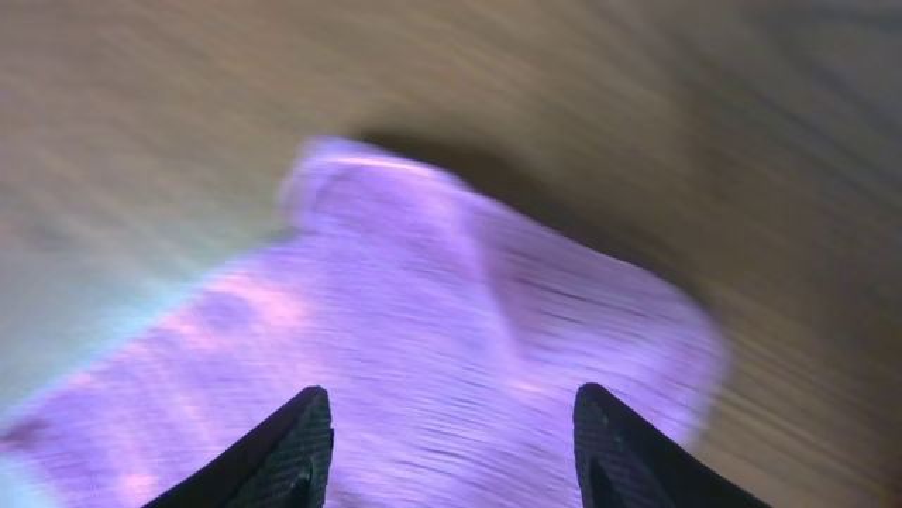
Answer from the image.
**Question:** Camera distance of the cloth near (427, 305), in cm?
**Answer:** That's 19.7 centimetres.

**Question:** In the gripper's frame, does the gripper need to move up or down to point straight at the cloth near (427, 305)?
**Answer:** Go down.

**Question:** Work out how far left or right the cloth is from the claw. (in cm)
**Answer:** Roughly 0.9 centimetres to the left for the cloth.

